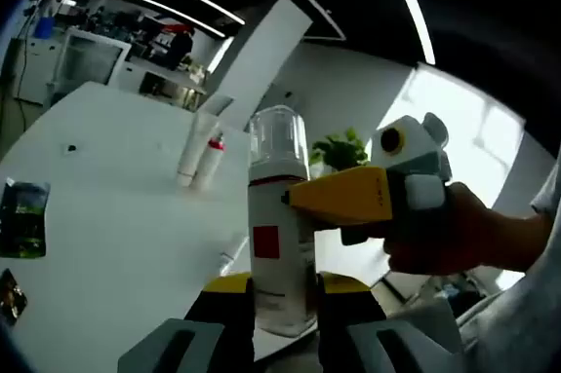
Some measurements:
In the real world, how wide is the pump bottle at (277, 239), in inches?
1.1
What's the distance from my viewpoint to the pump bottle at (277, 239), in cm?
8.6
